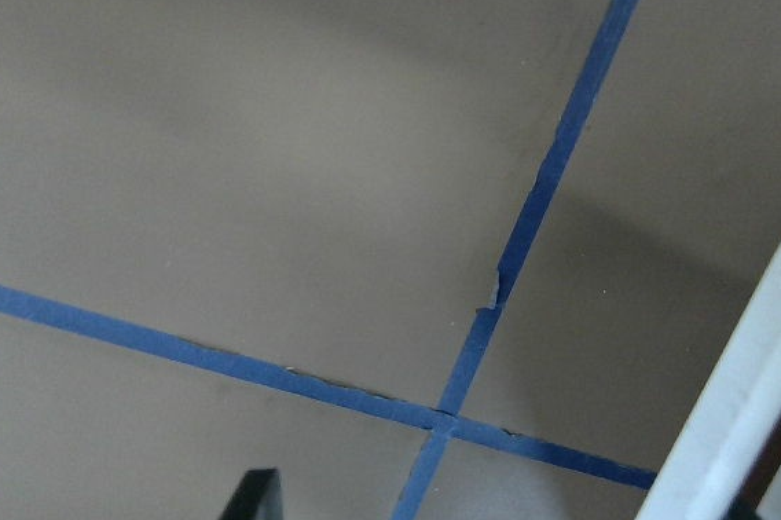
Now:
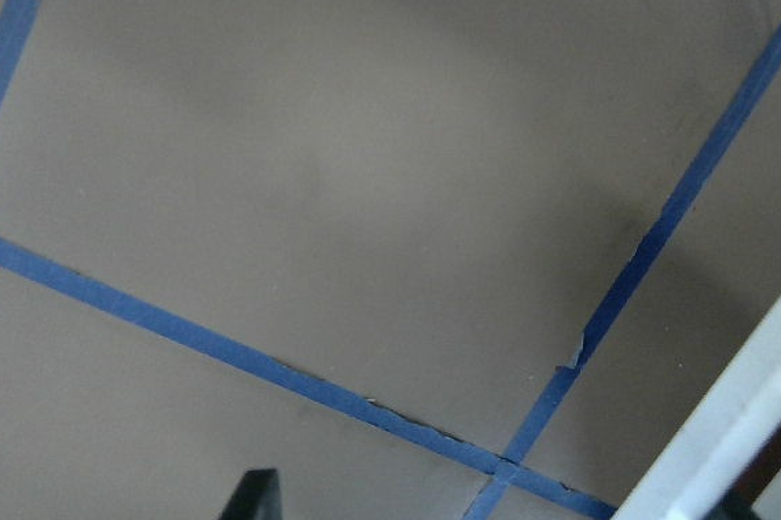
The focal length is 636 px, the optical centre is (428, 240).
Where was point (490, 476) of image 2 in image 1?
[428, 431]
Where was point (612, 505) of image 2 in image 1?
[560, 445]
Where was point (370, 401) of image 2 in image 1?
[290, 369]
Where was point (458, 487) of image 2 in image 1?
[397, 447]
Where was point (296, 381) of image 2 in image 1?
[208, 359]
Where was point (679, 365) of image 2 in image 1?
[603, 291]
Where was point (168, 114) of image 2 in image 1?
[24, 98]
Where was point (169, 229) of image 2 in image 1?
[47, 216]
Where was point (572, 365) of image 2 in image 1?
[492, 305]
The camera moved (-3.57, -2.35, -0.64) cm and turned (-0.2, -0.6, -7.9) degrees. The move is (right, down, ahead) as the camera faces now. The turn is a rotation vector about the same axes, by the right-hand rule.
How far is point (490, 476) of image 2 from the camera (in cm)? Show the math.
Match in image 1: (428, 431)
Lens distortion: small
With the camera's turn undone = (428, 431) rotated by (0.2, 0.6, 7.9) degrees = (409, 427)
Disparity in x = 409 - 490 = -81 px
Pixels from centre = 409 - 428 = -19 px
Depth = (focal length * move right - pixels from centre * move ahead) / disparity = (636 * (-3.57) - (-19) * (-0.64)) / (-81) = (-2270.52 - 12.16) / (-81) = -2282.68 / (-81) = 28.2 cm
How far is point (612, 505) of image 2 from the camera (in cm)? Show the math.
Match in image 1: (560, 445)
Lens distortion: small
With the camera's turn undone = (560, 445) rotated by (0.2, 0.6, 7.9) degrees = (537, 460)
Disparity in x = 537 - 612 = -75 px
Pixels from centre = 537 - 428 = 109 px
Depth = (focal length * move right - pixels from centre * move ahead) / disparity = (636 * (-3.57) - 109 * (-0.64)) / (-75) = (-2270.52 - (-69.76)) / (-75) = -2200.76 / (-75) = 29.3 cm
